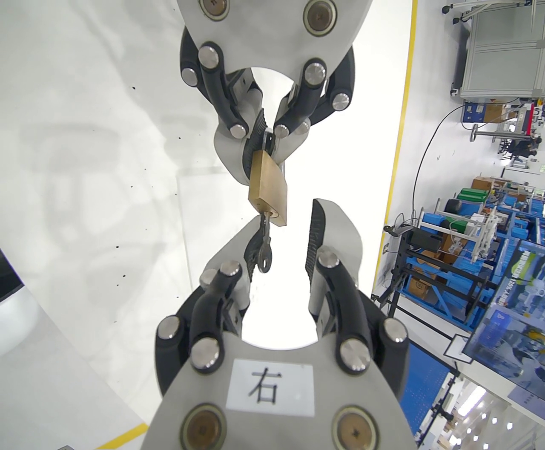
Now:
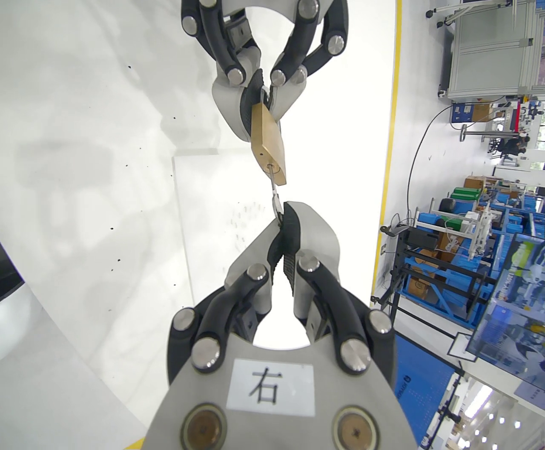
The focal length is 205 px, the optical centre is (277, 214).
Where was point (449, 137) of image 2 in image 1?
[459, 137]
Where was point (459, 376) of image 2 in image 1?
[454, 376]
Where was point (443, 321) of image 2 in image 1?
[441, 322]
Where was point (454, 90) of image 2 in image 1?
[467, 89]
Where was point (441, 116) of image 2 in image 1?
[453, 115]
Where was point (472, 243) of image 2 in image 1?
[476, 246]
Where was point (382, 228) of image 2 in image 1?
[386, 228]
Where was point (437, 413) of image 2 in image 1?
[430, 410]
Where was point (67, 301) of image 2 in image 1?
[74, 315]
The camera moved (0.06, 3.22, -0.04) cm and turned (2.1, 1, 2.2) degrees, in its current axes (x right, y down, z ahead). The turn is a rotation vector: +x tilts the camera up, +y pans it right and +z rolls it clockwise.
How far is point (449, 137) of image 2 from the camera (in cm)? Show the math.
Match in image 1: (459, 137)
Lens distortion: too large to triangulate
Depth ≈ 326.8 cm
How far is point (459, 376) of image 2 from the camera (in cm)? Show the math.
Match in image 1: (454, 376)
Lens distortion: too large to triangulate
Depth ≈ 258.0 cm
